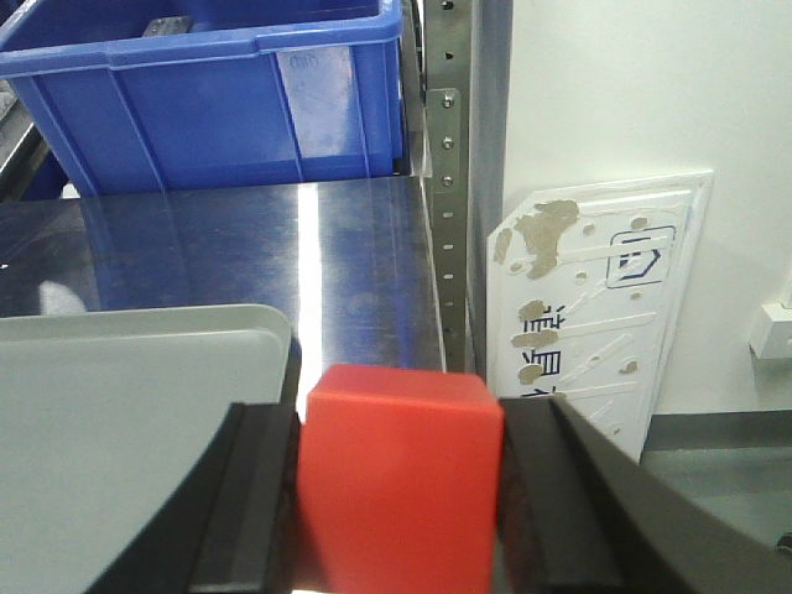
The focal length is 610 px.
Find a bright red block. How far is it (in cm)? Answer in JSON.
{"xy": [397, 477], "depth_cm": 9.6}
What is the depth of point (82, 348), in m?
0.436
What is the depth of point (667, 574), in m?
0.068
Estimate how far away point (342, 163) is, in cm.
64.5
